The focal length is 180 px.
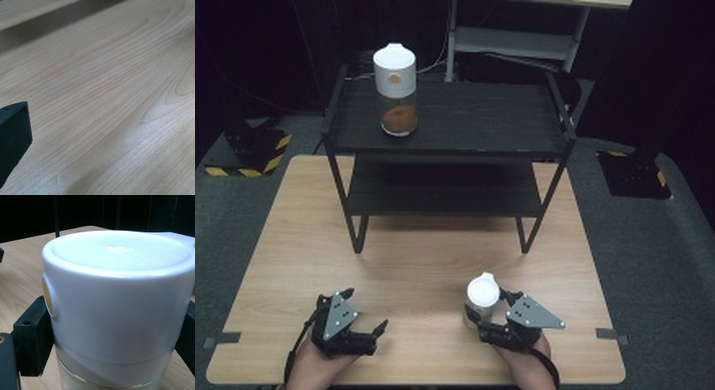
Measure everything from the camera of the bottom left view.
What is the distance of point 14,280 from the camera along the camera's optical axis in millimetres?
294

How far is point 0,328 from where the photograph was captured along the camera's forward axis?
7.93 inches

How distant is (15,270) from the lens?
0.327 m

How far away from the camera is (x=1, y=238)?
93.6cm

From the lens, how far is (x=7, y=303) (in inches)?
9.47

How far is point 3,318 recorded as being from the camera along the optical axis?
0.215m

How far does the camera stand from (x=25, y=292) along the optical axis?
266mm

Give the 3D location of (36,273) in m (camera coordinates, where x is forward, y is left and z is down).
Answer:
(0.318, 0.110, -0.035)

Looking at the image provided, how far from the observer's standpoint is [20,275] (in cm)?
31.2

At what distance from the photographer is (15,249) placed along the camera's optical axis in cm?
41.5
